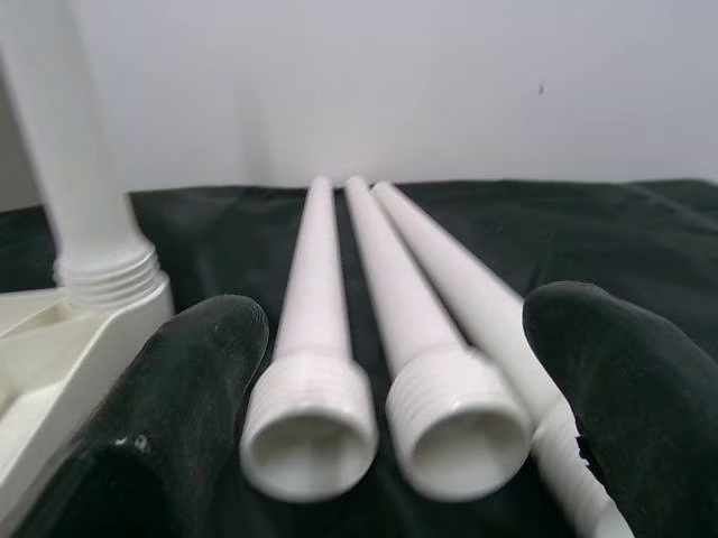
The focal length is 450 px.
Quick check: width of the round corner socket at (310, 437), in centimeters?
About 5.1 centimeters.
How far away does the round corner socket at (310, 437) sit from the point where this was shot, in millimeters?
195 millimeters.
